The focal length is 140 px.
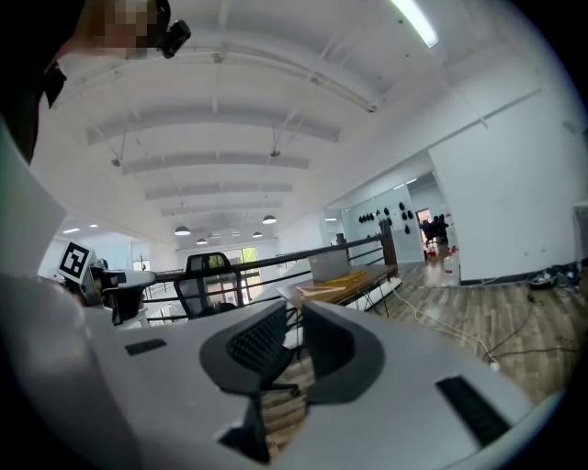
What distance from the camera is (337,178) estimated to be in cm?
327.4

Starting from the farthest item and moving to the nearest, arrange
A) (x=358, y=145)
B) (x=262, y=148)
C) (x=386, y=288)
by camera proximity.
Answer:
(x=262, y=148) → (x=358, y=145) → (x=386, y=288)

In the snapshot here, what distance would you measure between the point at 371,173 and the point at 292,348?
306.9cm

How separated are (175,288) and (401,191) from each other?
510.3 cm

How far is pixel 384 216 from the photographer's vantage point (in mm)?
4060

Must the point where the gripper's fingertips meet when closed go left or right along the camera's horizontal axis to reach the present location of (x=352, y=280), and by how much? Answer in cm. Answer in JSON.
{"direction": "right", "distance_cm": 46.6}

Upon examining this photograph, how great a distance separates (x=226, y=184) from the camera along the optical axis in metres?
4.338

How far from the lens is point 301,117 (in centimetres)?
239.7

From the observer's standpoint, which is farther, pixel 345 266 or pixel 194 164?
pixel 194 164

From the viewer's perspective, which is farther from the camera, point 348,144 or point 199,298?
point 348,144

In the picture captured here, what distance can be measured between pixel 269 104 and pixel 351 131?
188.5 centimetres

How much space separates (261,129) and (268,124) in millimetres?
243

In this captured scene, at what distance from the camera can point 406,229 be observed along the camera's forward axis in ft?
11.299

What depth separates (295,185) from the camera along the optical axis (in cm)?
529.6

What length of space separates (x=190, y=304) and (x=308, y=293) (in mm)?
825

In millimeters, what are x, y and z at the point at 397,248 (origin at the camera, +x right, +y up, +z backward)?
(3294, -559, -3777)

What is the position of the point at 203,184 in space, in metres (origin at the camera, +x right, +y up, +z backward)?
(-3.019, 1.533, -3.992)

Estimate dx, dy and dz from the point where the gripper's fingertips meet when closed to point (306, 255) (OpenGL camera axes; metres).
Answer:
(0.148, -0.231, -1.444)

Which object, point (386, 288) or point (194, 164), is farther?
point (194, 164)

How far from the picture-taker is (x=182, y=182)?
348.3 centimetres

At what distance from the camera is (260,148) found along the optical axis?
10.569ft

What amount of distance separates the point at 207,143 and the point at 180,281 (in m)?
3.260

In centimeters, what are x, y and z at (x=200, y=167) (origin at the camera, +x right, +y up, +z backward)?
(-261.3, 177.8, -323.1)

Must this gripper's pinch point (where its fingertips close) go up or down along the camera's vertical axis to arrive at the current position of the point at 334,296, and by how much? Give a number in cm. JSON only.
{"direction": "down", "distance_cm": 34.3}

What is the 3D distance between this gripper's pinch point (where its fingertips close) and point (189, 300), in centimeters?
103.8

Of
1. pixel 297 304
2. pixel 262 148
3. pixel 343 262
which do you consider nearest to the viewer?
pixel 297 304

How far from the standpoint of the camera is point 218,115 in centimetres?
184.6
